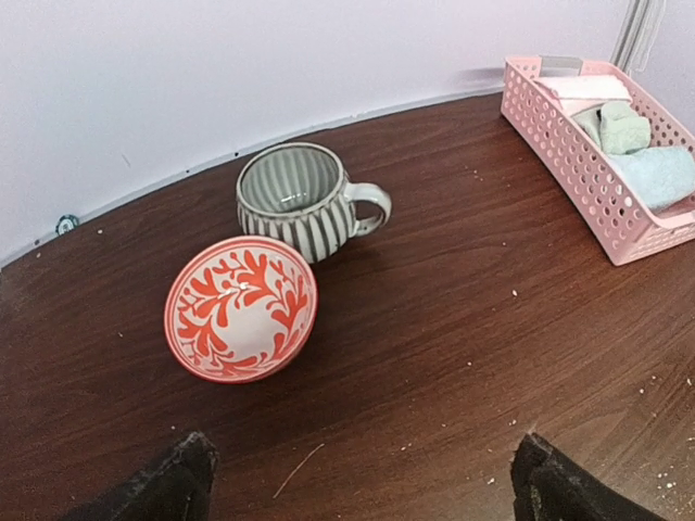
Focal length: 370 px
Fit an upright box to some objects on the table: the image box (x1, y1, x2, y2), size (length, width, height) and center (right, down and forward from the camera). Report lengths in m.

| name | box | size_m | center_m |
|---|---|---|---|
| red patterned bowl | [164, 236, 318, 383] | [0.111, 0.110, 0.056] | [-0.076, 0.045, 0.271] |
| gray striped mug | [237, 142, 391, 263] | [0.118, 0.093, 0.077] | [-0.035, -0.034, 0.308] |

